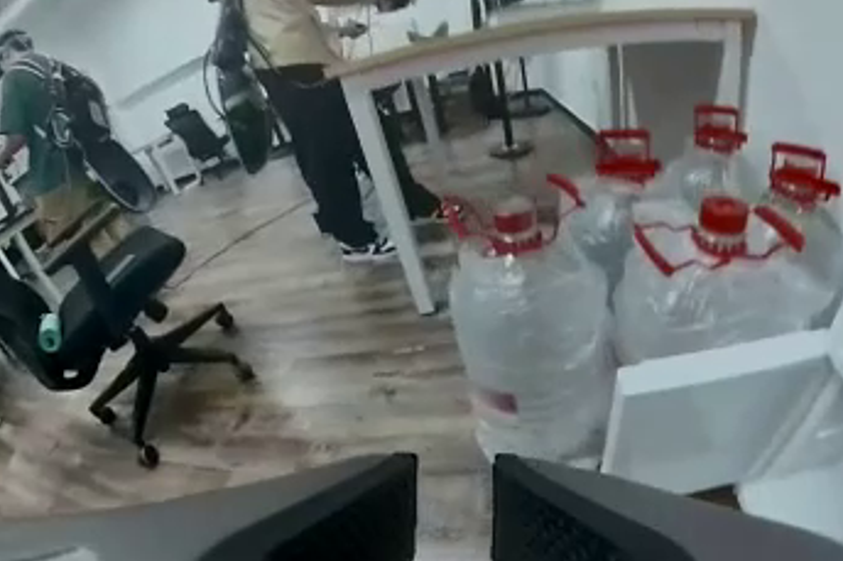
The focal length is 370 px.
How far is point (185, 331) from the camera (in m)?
1.173
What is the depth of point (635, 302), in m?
0.502
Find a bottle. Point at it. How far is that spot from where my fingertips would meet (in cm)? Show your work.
Where the fingertips would meet: at (434, 455), depth ≈ 10.7 cm
Bottle: at (533, 319), depth ≈ 51.6 cm
Forward = object depth - fingertip depth = 51.6 - 10.7 = 40.9 cm
Right of the fingertips ≈ 11.4 cm
Down from the fingertips ≈ 0.1 cm
Straight-line distance = sqrt(forward^2 + right^2 + down^2) = sqrt(40.9^2 + 11.4^2 + 0.1^2) = 42.5 cm
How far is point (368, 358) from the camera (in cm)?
108.4
